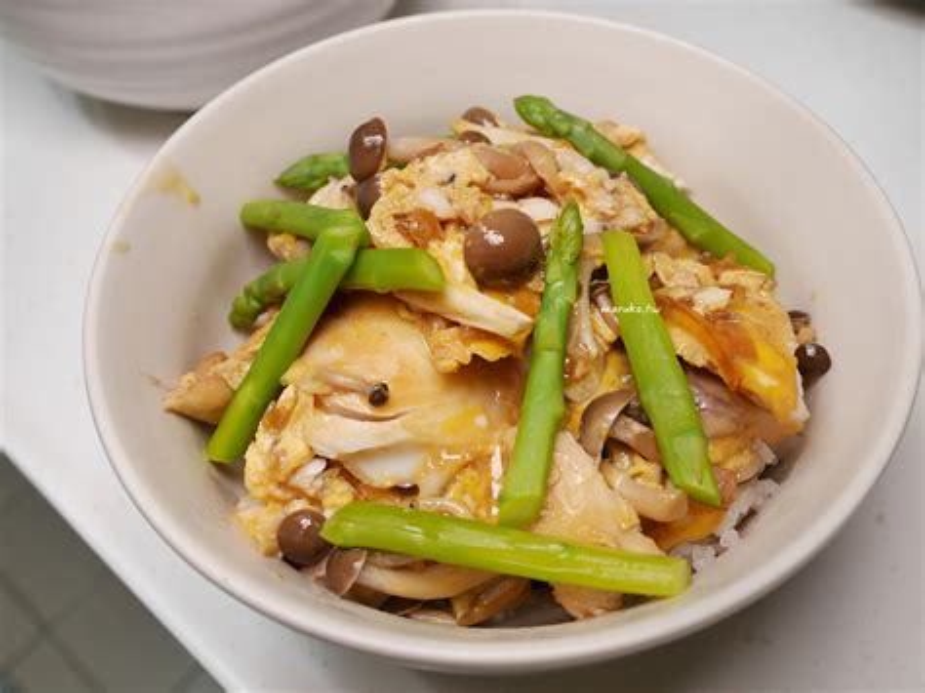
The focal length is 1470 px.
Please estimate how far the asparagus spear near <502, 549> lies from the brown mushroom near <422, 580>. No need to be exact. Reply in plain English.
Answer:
I'd say 23 millimetres.
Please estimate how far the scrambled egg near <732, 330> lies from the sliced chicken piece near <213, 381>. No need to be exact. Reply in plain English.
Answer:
I'd say 113 millimetres.
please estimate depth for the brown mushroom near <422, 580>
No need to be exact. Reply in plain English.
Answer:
297 millimetres.
